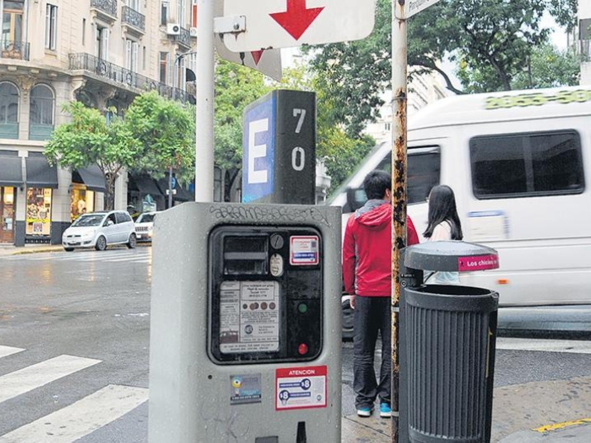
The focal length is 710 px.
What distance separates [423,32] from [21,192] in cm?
1933

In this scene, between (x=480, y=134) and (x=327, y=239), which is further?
(x=480, y=134)

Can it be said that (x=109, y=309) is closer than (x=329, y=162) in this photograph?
Yes

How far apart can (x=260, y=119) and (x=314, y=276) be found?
2.73 feet

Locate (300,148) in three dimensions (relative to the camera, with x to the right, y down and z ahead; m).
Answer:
(0.02, -0.32, 3.10)

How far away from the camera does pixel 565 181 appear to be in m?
8.30

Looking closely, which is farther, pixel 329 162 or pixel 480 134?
pixel 329 162

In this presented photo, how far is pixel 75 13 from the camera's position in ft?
110

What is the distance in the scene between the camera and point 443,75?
2131cm

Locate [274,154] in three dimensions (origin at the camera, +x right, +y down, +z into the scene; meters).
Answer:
(-0.09, -0.29, 3.09)

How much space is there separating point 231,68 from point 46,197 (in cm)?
1527

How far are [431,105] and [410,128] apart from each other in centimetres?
40

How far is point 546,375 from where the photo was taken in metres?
6.50

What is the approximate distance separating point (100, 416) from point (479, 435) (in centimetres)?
309

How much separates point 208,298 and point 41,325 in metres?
7.42

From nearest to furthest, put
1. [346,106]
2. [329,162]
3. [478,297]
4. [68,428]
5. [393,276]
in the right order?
1. [478,297]
2. [393,276]
3. [68,428]
4. [346,106]
5. [329,162]

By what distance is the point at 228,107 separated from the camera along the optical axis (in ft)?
137

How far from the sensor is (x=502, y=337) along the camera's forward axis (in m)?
8.40

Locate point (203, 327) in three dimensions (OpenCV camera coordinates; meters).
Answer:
(-0.34, 0.40, 2.65)

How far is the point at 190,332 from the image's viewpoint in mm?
2635

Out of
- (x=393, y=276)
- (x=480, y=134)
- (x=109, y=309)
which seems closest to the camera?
(x=393, y=276)

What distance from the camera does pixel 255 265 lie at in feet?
8.98

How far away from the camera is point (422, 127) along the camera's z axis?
28.5 feet
